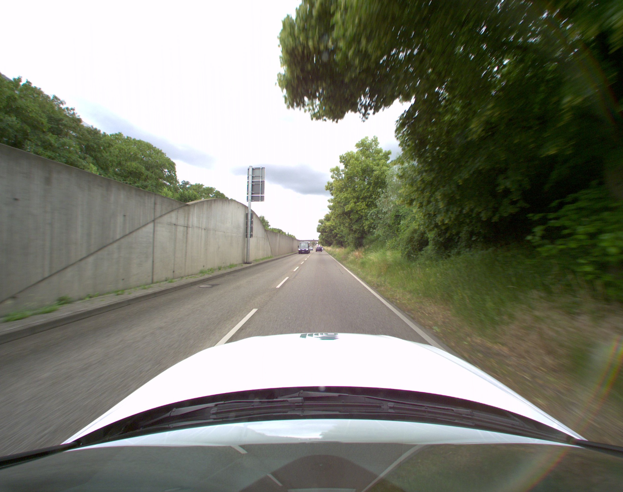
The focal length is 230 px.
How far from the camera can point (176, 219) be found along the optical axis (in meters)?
9.91

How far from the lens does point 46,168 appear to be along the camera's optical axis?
517 centimetres

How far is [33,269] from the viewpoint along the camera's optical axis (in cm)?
494

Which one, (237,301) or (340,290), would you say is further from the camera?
(340,290)

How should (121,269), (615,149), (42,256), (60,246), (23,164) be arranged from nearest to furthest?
(615,149), (23,164), (42,256), (60,246), (121,269)

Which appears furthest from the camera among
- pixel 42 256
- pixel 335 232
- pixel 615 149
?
pixel 335 232

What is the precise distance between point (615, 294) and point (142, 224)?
1123 centimetres

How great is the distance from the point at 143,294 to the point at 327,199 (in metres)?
18.2

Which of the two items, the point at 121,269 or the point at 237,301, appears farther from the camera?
the point at 121,269

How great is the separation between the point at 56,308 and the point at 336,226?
37248mm

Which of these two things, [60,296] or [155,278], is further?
[155,278]

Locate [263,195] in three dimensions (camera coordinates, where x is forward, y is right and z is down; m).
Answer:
(19.24, -4.30, -3.97)

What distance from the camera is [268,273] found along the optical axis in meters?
13.6

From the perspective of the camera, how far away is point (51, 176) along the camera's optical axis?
17.2 feet

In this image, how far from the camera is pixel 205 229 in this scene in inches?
489

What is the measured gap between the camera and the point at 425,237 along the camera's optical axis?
355 inches

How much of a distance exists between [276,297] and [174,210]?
6.22 m

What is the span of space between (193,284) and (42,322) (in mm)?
4995

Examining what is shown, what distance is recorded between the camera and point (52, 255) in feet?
17.4

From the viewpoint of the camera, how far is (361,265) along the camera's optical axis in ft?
49.2

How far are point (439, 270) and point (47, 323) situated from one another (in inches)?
367

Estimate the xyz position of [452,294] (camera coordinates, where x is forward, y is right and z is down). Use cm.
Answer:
(548, 321, 116)

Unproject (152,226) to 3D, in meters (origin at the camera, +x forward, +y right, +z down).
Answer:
(8.50, -5.96, -0.65)
